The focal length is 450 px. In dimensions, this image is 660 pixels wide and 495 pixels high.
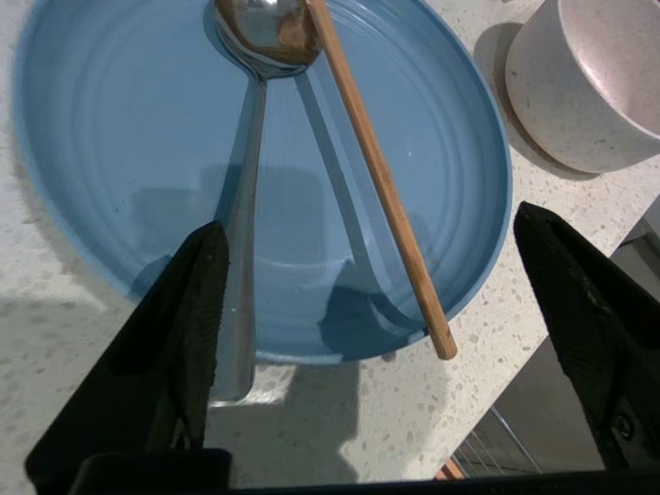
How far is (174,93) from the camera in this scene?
0.623 feet

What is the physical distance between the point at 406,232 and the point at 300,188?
0.173ft

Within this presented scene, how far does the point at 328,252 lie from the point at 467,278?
2.36 inches

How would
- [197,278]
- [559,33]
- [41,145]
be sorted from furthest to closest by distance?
[559,33] > [41,145] > [197,278]

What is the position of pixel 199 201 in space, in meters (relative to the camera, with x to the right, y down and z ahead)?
(-0.052, -0.018, 0.179)

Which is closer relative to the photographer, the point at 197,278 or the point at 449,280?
the point at 197,278

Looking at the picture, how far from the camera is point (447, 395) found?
0.633 ft

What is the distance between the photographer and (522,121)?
252mm

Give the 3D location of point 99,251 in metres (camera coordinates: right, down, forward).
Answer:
(-0.073, 0.001, 0.144)

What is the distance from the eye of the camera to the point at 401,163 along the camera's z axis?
0.216m

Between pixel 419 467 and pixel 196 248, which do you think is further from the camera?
pixel 419 467

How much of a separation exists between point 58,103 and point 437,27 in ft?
0.583

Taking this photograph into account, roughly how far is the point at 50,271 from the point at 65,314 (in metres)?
0.016

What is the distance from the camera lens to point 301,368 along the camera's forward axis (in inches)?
6.89

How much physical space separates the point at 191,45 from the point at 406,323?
15.2cm

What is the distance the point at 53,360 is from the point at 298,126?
0.435 feet

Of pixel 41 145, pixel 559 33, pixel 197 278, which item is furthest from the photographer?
pixel 559 33

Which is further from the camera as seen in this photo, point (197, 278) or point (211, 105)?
point (211, 105)

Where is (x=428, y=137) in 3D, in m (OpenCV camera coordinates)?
(0.049, -0.055, 0.223)

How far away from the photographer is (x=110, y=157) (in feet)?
0.557

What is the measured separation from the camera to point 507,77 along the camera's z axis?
10.01 inches

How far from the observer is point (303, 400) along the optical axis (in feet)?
0.561

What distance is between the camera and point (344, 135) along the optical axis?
0.696 feet
